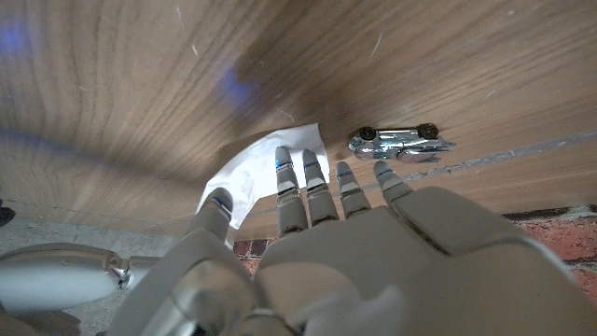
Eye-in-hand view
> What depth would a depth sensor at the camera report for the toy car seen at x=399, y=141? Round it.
approximately 16 cm
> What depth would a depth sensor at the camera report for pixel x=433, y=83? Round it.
approximately 13 cm
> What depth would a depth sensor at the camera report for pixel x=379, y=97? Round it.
approximately 14 cm
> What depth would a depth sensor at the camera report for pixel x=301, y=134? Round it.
approximately 17 cm
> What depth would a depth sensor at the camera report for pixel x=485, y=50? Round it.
approximately 11 cm
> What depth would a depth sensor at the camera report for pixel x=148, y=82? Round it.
approximately 13 cm
